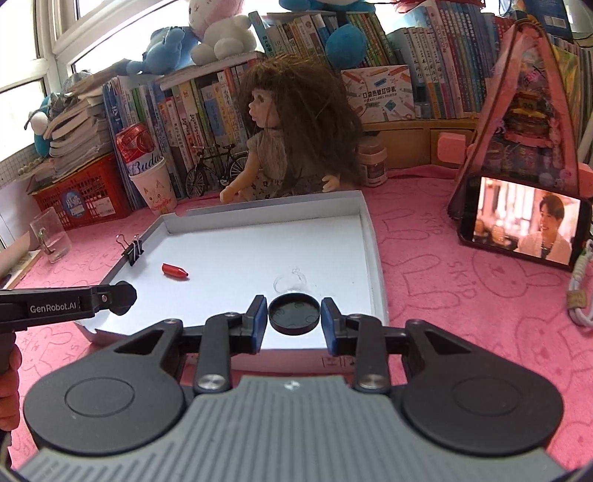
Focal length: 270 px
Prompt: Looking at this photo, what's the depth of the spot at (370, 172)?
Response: 41.0cm

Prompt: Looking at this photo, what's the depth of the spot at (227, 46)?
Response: 41.3cm

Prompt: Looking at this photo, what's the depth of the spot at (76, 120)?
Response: 42.3cm

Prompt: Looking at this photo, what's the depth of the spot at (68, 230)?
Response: 59.9cm

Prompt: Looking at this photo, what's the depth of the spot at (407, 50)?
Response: 36.5cm

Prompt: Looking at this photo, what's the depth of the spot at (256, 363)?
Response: 18.0cm

